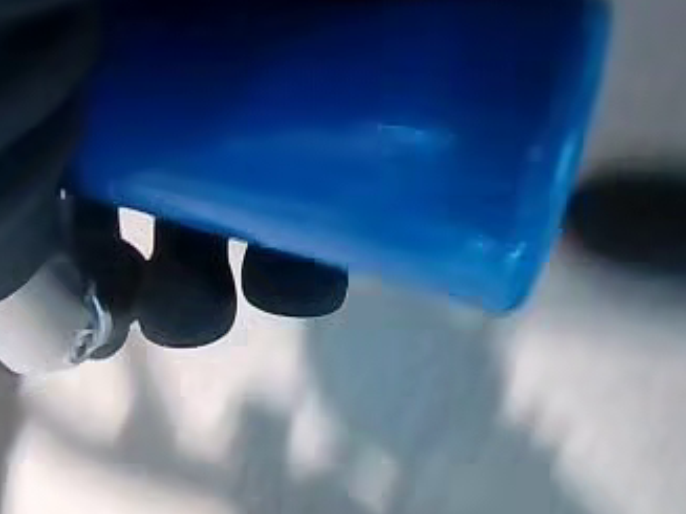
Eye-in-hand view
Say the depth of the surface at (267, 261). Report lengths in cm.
13.3 cm, roughly.
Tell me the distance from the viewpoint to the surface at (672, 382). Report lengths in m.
0.384 m.
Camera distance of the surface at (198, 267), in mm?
Around 127 mm.
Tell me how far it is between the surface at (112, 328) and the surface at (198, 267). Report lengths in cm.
roughly 2.1 cm
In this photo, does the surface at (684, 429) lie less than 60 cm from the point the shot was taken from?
yes
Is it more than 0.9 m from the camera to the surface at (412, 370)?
no
